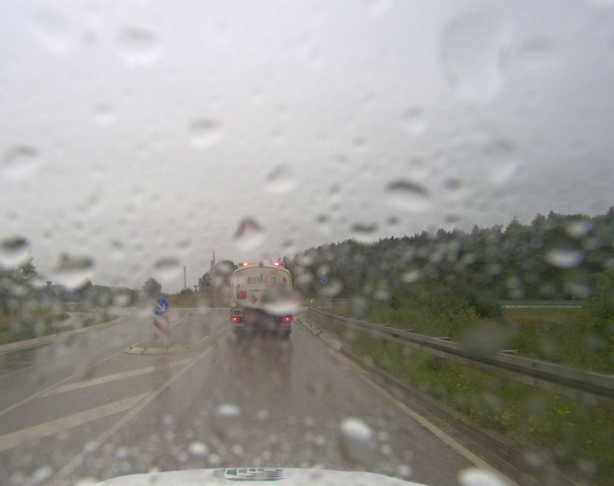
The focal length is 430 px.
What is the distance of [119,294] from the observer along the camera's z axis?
42.0 feet

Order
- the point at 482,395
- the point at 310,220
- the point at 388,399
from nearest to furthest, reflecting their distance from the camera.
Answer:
the point at 482,395 < the point at 388,399 < the point at 310,220

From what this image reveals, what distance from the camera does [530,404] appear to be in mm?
4403

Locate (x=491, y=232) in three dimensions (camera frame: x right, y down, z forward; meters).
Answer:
(28.85, -1.22, 75.76)

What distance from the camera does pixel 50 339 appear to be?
17548 mm

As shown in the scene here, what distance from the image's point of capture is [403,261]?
75476 mm

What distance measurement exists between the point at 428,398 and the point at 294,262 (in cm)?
1107

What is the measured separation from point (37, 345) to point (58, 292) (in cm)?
5425

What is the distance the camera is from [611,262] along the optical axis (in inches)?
438

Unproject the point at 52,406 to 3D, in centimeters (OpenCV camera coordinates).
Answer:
(-381, 239, 571)

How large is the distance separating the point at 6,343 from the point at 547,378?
17.0m

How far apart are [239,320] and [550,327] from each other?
11.1m

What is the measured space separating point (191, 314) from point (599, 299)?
10454mm

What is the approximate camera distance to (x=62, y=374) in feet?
28.5

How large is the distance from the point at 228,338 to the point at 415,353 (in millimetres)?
9192

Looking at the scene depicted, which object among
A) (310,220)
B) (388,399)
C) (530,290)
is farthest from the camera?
(530,290)

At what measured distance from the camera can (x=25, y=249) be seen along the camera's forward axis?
31883 millimetres

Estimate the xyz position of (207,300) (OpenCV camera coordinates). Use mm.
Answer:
(-3259, 1831, 13563)

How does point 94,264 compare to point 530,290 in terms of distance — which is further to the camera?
point 530,290

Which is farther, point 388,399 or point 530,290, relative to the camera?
point 530,290

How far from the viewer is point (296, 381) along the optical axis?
52.7ft

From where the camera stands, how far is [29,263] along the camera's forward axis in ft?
104

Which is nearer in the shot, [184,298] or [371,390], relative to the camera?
[371,390]
